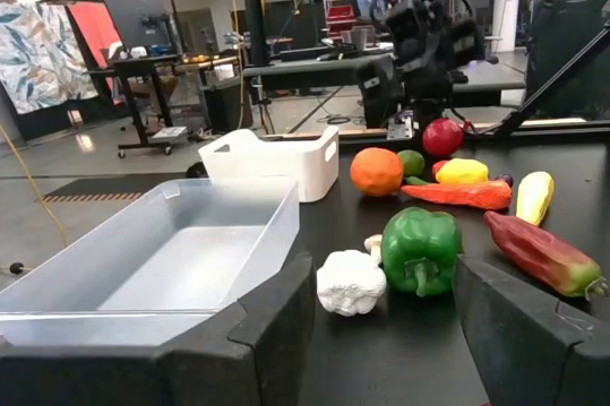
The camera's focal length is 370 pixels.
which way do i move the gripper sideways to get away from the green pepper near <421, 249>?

left

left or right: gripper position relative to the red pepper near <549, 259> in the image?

left

